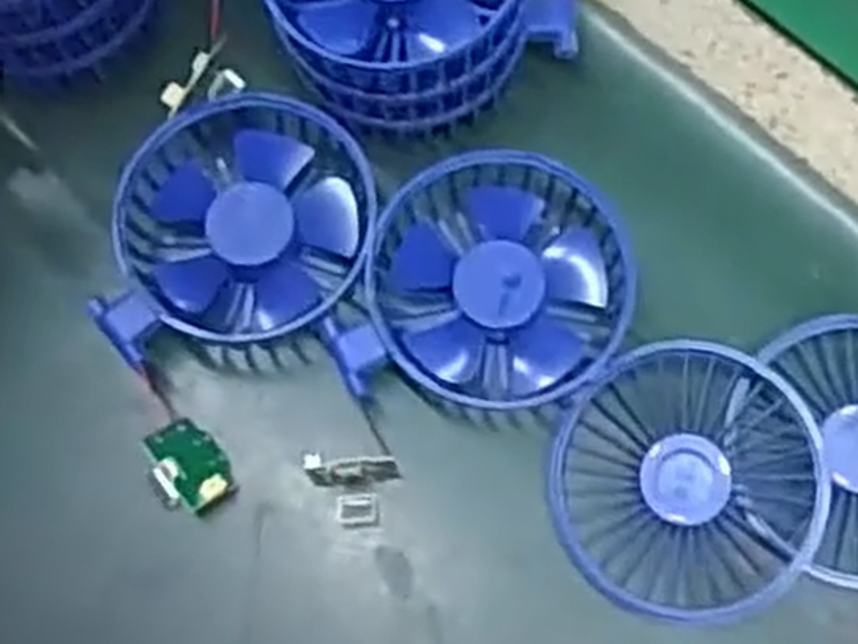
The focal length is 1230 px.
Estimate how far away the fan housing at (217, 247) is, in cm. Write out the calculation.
Edges: (111, 220), (374, 220)
Real size ≈ 9.4 cm
Size in pixels = 374 - 111 = 263 px
Distance = focal length × real size / size in pixels = 1230 × 9.4 / 263 = 44.0 cm
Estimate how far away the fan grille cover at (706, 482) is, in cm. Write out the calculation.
Edges: (546, 487), (831, 487)
Real size ≈ 9.5 cm
Size in pixels = 831 - 546 = 285 px
Distance = focal length × real size / size in pixels = 1230 × 9.5 / 285 = 41.0 cm
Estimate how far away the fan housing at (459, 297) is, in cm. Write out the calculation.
Edges: (321, 330), (628, 330)
Real size ≈ 10.7 cm
Size in pixels = 628 - 321 = 307 px
Distance = focal length × real size / size in pixels = 1230 × 10.7 / 307 = 42.9 cm
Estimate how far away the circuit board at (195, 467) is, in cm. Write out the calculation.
Edges: (161, 426), (217, 509)
Real size ≈ 3.4 cm
Size in pixels = √((217 - 161)² + (509 - 426)²) = 100 px
Distance = focal length × real size / size in pixels = 1230 × 3.4 / 100 = 41.8 cm
